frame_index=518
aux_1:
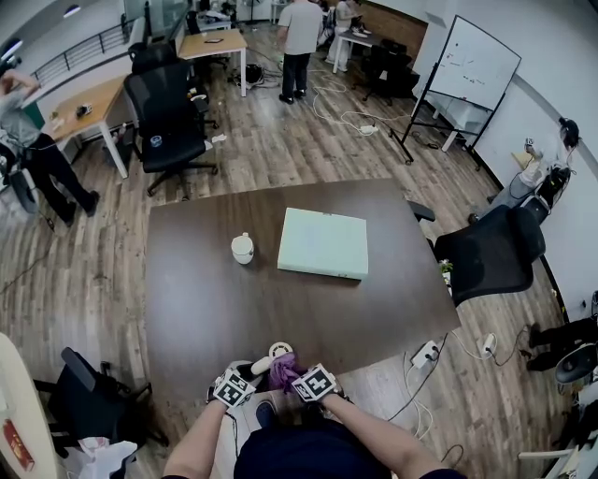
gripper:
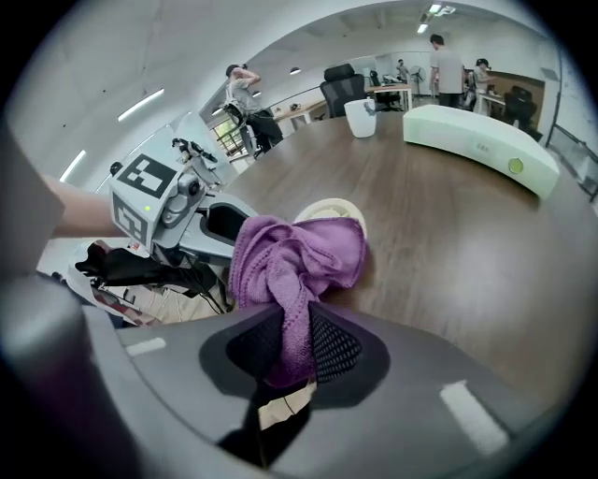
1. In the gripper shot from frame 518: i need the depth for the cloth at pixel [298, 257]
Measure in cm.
11.2 centimetres
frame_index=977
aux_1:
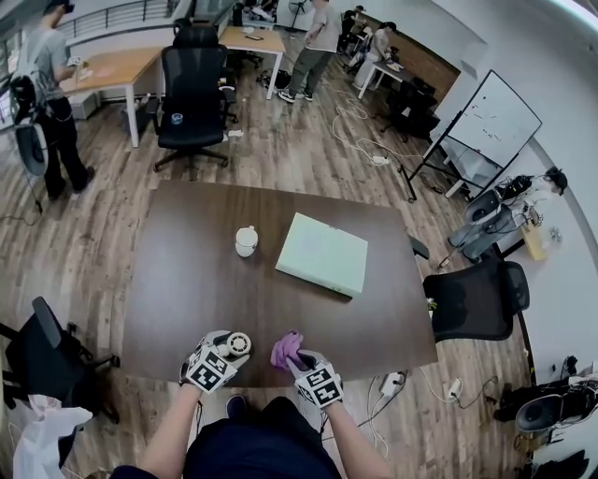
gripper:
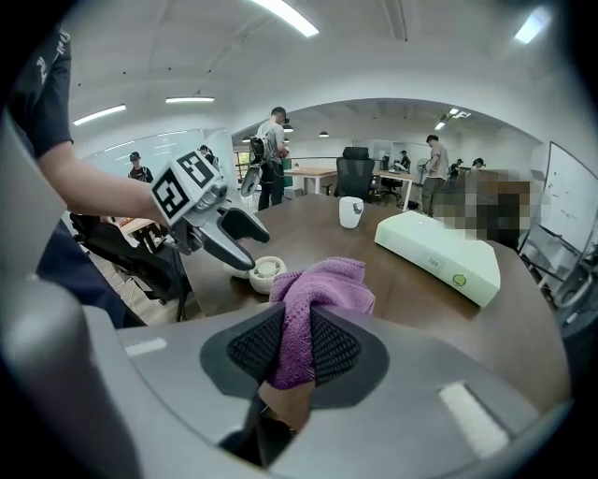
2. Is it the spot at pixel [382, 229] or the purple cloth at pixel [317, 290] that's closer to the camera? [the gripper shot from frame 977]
the purple cloth at pixel [317, 290]
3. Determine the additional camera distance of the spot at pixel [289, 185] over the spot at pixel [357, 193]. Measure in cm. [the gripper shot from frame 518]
9.3 centimetres
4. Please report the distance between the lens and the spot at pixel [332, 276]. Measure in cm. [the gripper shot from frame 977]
11.5 centimetres
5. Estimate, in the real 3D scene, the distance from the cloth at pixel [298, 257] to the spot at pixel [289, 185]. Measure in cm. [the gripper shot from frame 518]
22.2 centimetres
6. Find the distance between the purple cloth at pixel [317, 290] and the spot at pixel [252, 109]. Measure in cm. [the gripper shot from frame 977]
507.7 centimetres
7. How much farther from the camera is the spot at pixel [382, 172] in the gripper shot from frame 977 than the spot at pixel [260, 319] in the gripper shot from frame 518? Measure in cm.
251.7 centimetres
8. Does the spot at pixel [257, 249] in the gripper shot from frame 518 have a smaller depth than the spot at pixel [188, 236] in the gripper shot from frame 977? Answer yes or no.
yes
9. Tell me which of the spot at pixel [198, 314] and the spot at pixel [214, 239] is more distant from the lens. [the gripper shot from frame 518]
the spot at pixel [198, 314]
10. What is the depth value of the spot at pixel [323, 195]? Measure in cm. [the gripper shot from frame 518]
22.9 centimetres
